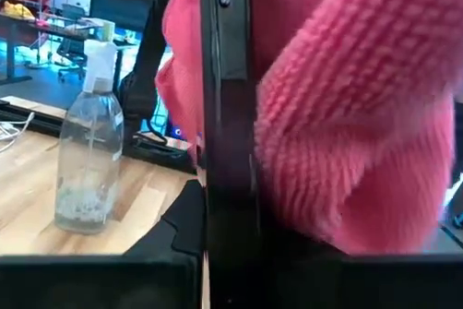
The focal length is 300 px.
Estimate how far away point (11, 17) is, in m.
3.805
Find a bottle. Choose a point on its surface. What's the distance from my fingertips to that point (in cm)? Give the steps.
Where the fingertips would meet: pixel (217, 198), depth ~ 11.0 cm
Bottle: pixel (91, 134), depth ~ 36.8 cm
Ahead = object depth - fingertip depth = 36.8 - 11.0 = 25.8 cm
Right of the fingertips ~ -13.1 cm
Down from the fingertips ~ -3.3 cm
Straight-line distance = sqrt(ahead**2 + right**2 + down**2) = sqrt(25.8**2 + (-13.1)**2 + (-3.3)**2) = 29.1 cm
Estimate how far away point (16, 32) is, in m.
3.942
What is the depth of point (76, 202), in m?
0.398
